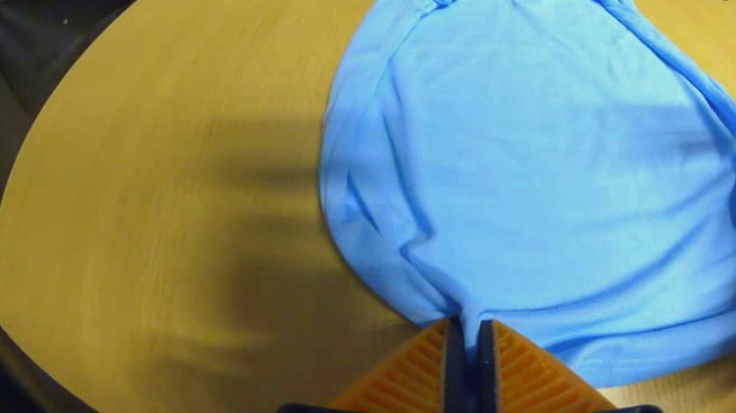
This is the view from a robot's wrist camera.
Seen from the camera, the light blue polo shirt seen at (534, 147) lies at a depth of 186 millimetres.
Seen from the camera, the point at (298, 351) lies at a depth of 152 millimetres.
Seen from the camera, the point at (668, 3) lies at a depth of 266 millimetres.
